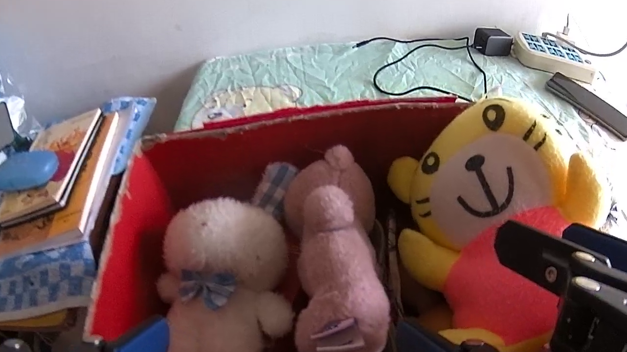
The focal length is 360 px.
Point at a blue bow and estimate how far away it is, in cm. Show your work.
Position in the image: (215, 287)
Edge pixels: (206, 306), (208, 274)
Span in pixels = sqrt((208 - 206)^2 + (306 - 274)^2) = 32 px
Actual span ≈ 2.0 cm
Depth = focal length * actual span / span in pixels = 360 * 2.0 / 32 = 22.5 cm
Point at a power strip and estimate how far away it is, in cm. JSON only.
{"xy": [542, 53], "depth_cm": 45.4}
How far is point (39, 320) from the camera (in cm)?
34.1
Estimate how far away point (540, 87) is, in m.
0.45
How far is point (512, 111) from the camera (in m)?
0.17
